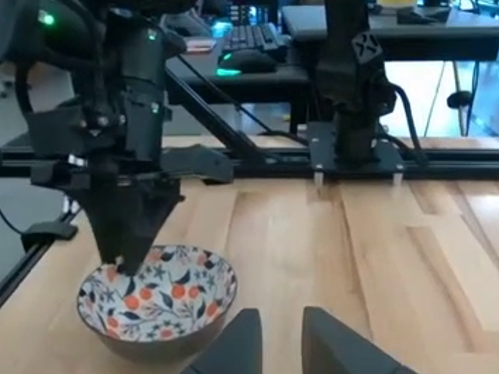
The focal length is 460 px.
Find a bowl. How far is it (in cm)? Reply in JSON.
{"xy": [152, 311], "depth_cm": 38.8}
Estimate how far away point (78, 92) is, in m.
0.31
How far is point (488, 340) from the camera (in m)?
0.37
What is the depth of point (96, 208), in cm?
35.4
